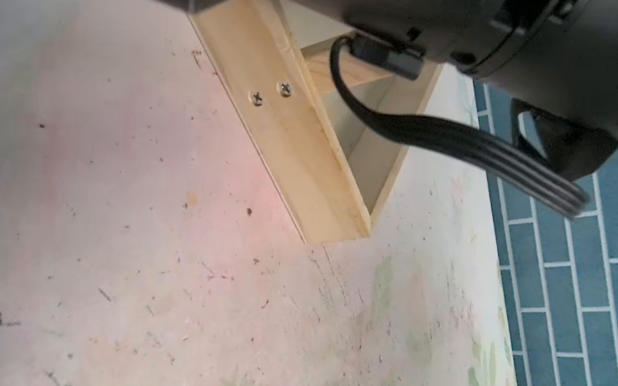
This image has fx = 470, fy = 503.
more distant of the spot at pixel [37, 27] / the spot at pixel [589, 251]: spot at pixel [589, 251]
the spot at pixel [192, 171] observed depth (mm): 184
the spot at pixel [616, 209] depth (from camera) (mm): 571
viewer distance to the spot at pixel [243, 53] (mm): 193
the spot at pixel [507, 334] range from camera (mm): 602
